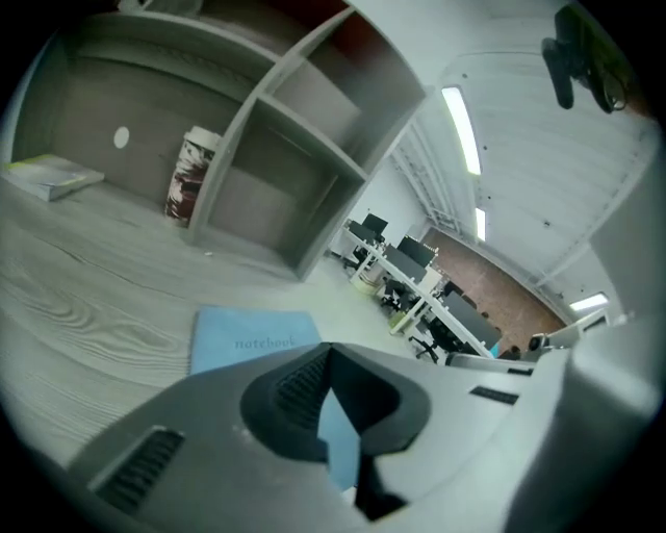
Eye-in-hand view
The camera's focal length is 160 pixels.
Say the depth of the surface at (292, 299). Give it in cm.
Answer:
29.5 cm.
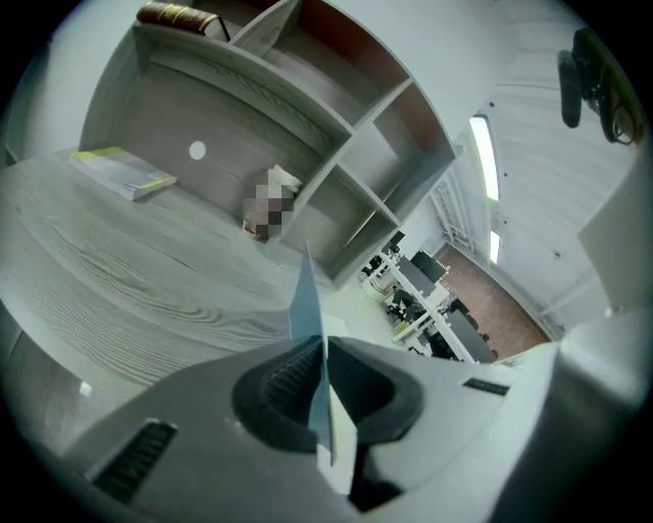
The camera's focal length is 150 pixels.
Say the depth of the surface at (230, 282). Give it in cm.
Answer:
23.4 cm.
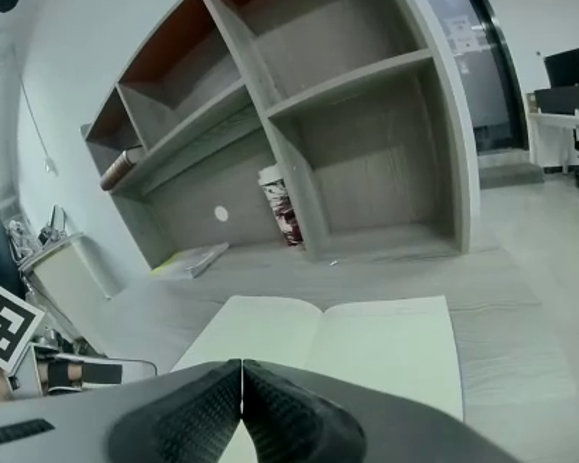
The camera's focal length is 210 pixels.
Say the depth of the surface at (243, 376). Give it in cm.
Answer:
9.0 cm.
